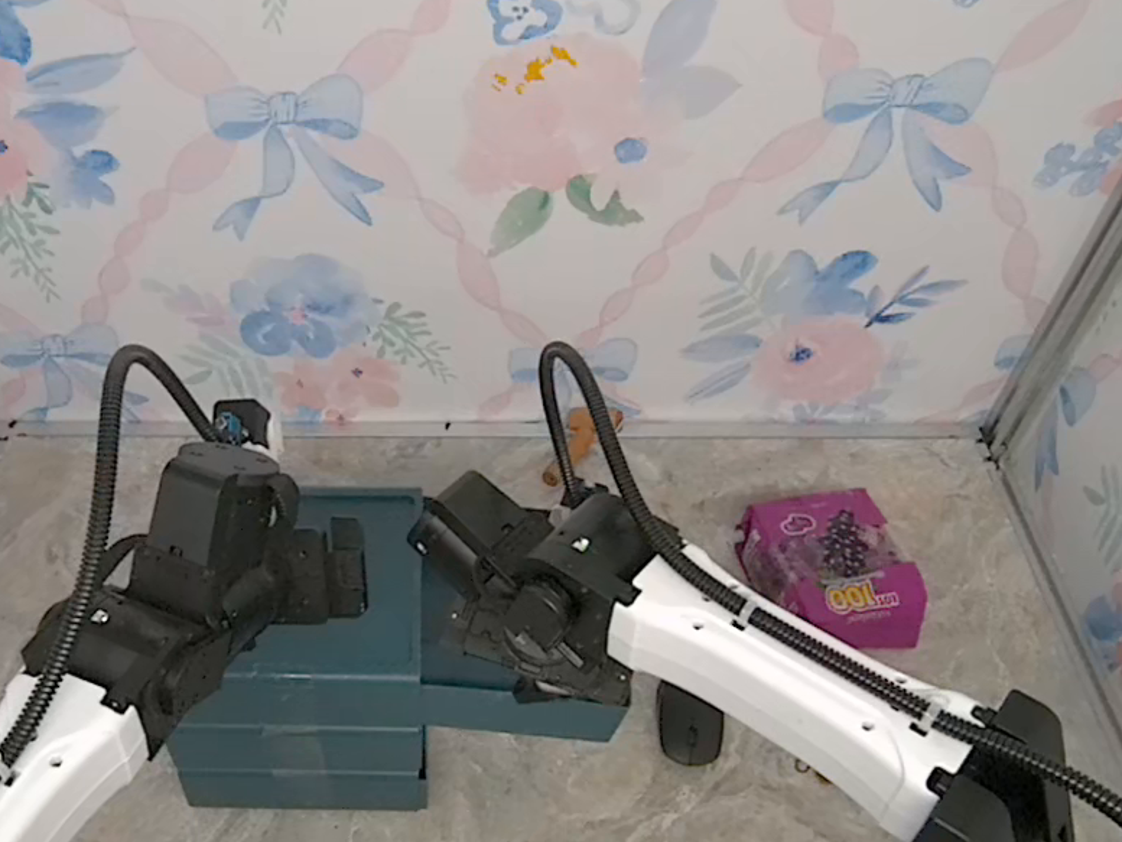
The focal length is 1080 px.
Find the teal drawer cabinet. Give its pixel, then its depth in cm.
(316, 718), 81.9 cm
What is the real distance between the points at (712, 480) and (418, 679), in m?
0.565
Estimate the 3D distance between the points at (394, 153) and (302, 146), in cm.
8.7
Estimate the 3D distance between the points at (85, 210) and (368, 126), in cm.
29.2
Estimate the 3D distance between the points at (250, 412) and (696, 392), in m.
0.707
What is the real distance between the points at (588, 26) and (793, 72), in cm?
19.0
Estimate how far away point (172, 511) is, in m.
0.575
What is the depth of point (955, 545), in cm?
113.6
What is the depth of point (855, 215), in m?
1.065
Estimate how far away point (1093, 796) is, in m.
0.460
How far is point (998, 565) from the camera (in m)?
1.119
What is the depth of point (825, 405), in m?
1.258
